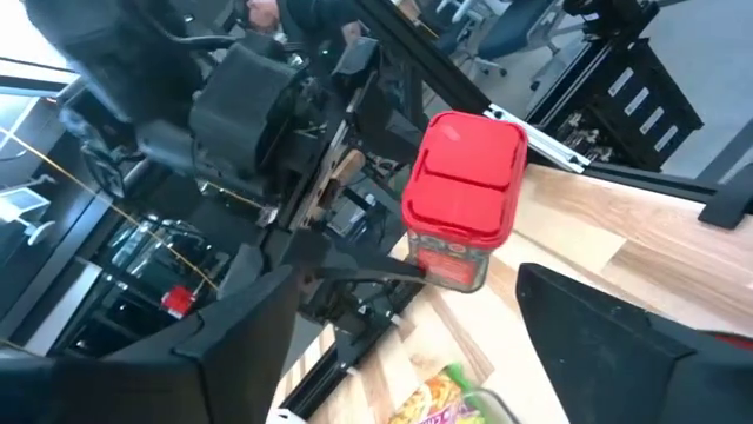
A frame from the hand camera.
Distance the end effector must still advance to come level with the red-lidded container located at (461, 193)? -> 6.4 centimetres
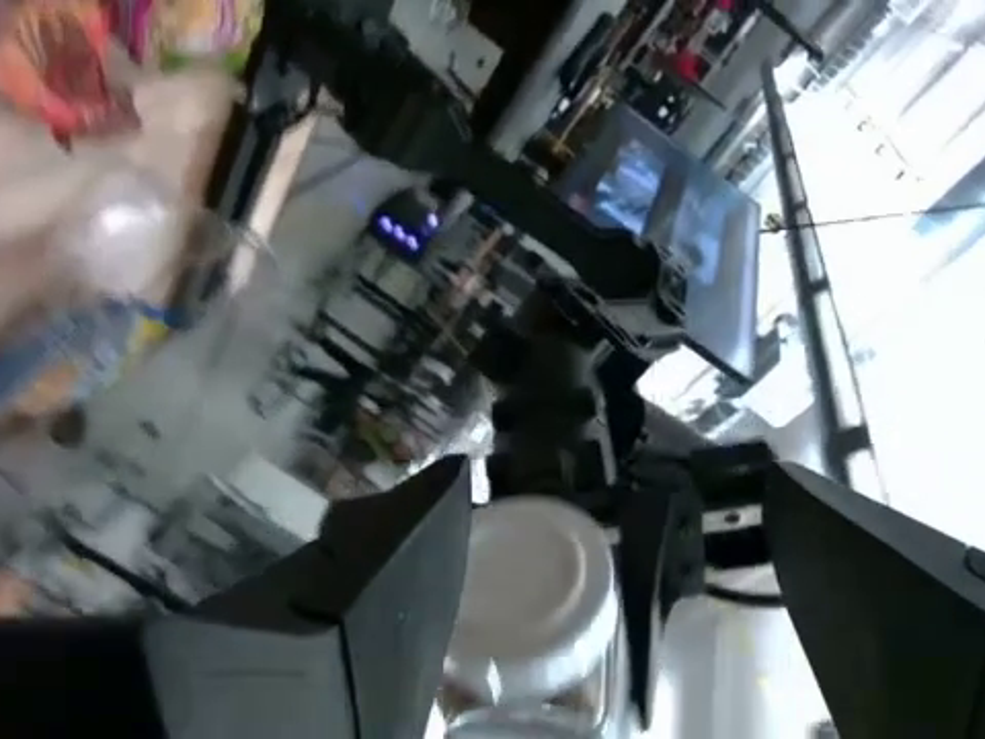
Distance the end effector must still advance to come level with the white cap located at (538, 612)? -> 1.6 centimetres
